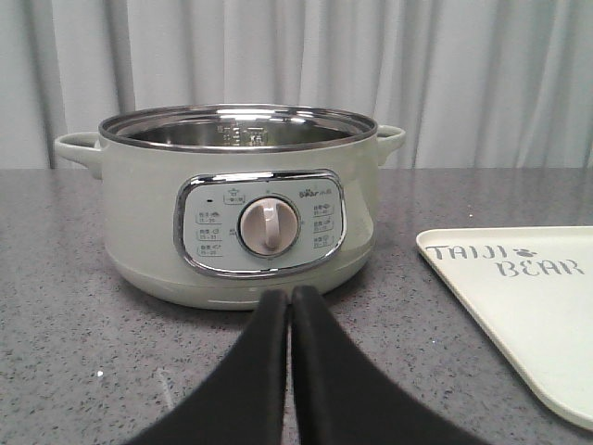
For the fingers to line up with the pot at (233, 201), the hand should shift 3.1 cm left.
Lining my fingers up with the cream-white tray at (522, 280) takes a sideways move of 21.3 cm right.
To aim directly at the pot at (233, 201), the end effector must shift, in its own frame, down.
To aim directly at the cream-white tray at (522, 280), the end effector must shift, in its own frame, down.
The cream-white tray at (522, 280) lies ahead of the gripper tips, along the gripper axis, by 24.9 cm.
